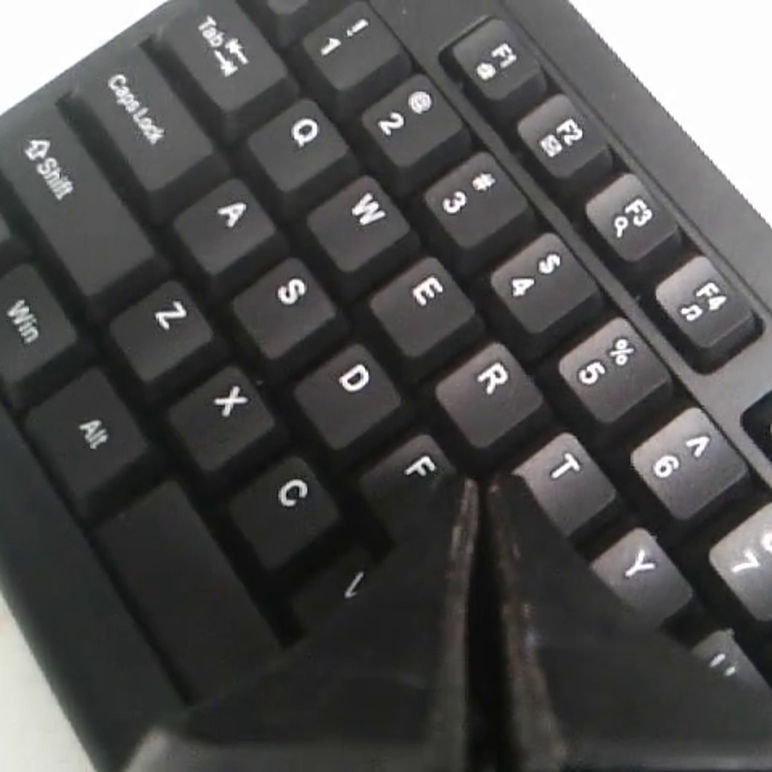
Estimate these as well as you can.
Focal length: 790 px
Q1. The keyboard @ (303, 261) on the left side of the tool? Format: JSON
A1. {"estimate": true}

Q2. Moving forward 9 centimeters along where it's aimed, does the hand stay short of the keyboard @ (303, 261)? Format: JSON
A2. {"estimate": false}

